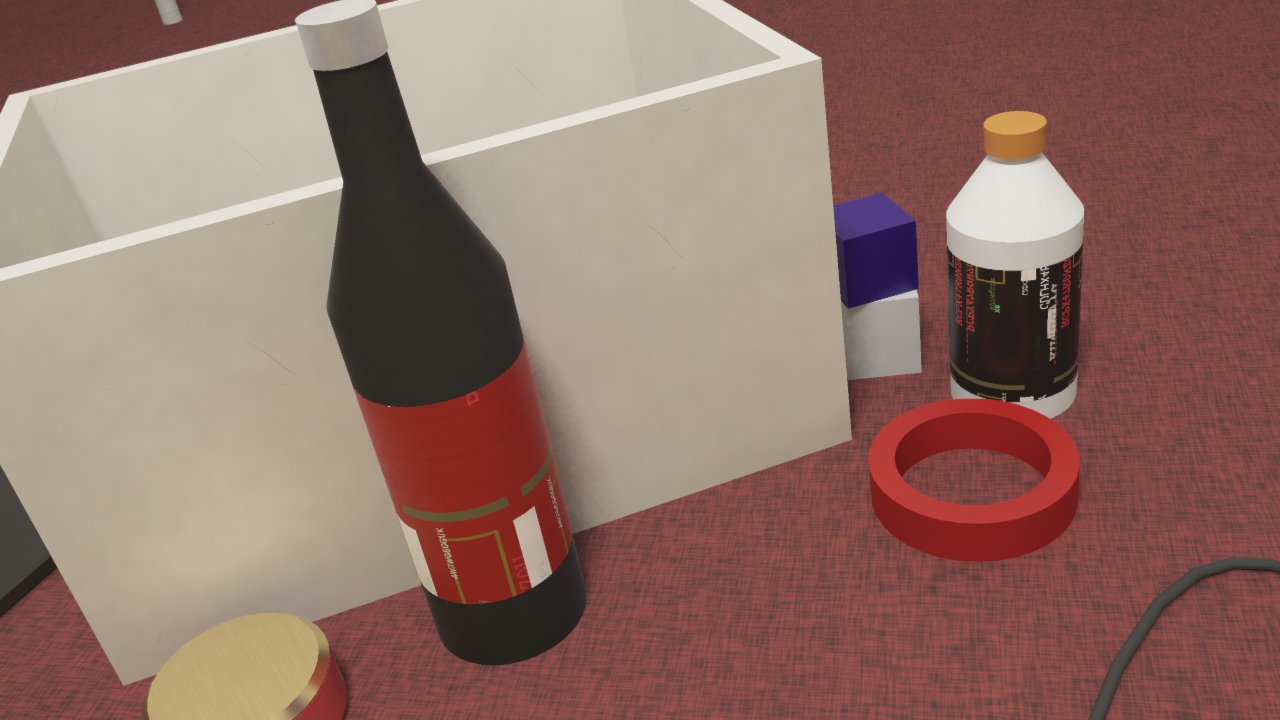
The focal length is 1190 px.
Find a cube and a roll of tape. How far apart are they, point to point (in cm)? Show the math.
Cube: at (874, 250), depth ≈ 67.0 cm
Roll of tape: at (971, 523), depth ≈ 55.9 cm
Offset in the image plane ≈ 14.0 cm
Depth offset = 67.0 − 55.9 = 11.1 cm
Straight-line distance = √(offset in the image plane² + depth offset²) = √(14.0² + 11.1²) = 17.9 cm
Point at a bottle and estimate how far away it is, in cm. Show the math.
Pixel: (1015, 273)
Opposite edges: (1015, 111), (1015, 403)
Span in the image = 403 − 111 = 292 px
True span ≈ 15.6 cm
Distance from the camera = focal length × true span / span in the image = 1190 × 15.6 / 292 = 63.6 cm
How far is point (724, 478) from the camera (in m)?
0.65
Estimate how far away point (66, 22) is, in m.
1.90
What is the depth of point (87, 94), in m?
0.73
